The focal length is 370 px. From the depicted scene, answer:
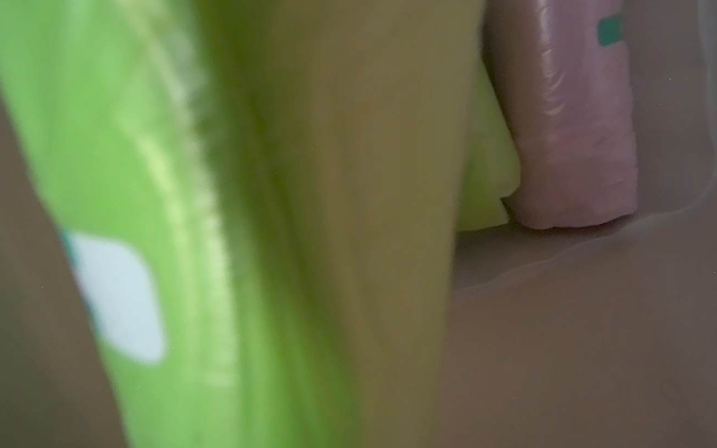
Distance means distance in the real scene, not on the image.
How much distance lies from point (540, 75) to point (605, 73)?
27 millimetres

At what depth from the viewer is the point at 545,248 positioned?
0.189 meters

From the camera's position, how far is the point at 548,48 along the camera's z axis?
0.553 feet

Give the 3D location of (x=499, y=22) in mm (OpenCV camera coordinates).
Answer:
(60, -82, 170)

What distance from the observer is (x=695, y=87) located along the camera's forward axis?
0.197 metres

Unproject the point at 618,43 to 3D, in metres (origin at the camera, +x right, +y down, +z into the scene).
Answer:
(0.108, -0.072, 0.173)

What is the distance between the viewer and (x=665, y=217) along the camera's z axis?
0.195m

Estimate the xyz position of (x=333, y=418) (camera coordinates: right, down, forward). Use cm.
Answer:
(-0.6, 3.8, 7.8)

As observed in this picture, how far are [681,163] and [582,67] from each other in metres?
0.070

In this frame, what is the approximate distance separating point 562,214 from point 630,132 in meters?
0.042

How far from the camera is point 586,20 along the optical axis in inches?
6.67

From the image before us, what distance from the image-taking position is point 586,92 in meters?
0.175

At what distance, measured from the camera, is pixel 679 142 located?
19.7 cm

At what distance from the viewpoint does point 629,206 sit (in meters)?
0.186

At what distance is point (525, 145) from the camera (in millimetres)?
178
